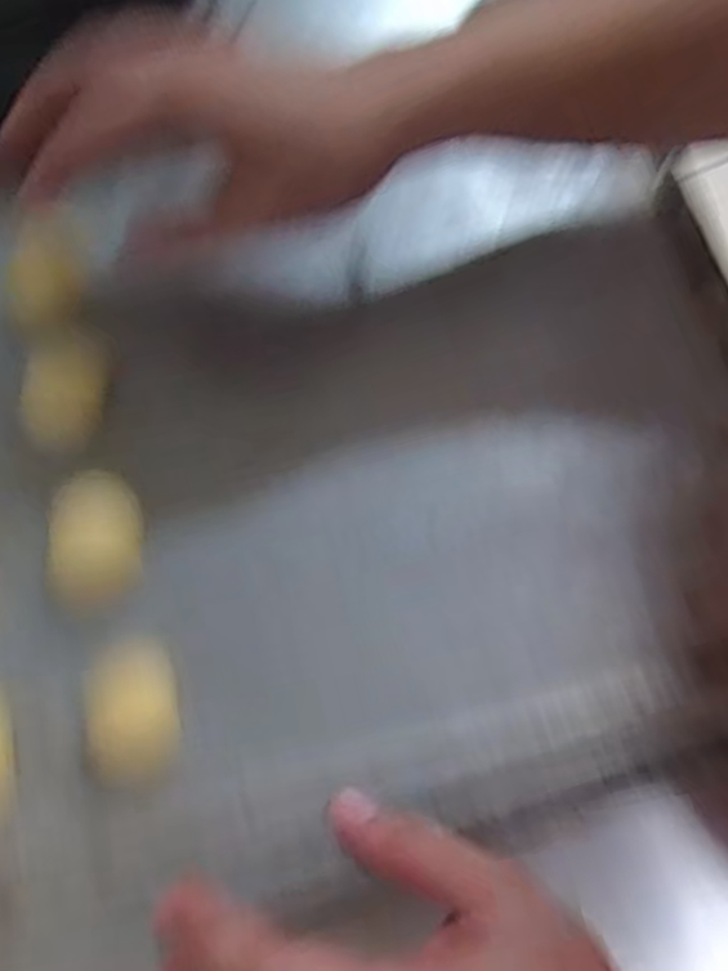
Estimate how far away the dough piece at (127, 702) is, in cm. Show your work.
Endpoints: (133, 637), (132, 784)
Real span: about 6.1 cm
Span in the image = sqrt((133 - 132)^2 + (784 - 637)^2) = 147 px
Focal length: about 890 px
Depth = focal length * real span / span in the image = 890 * 6.1 / 147 = 36.9 cm
